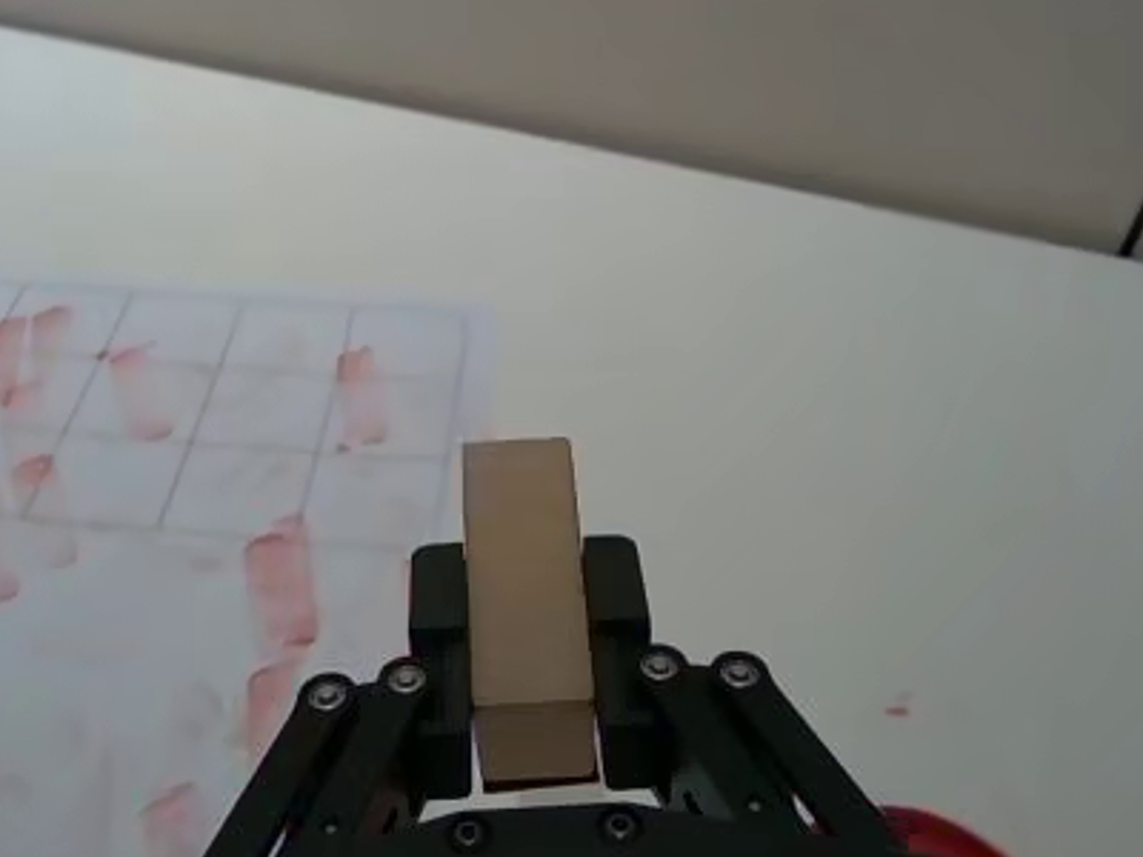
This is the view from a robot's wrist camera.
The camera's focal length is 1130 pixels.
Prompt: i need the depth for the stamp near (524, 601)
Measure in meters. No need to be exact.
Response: 0.16

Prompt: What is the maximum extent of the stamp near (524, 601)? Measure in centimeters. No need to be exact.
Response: 5

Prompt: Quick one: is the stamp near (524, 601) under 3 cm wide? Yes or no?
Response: Yes.

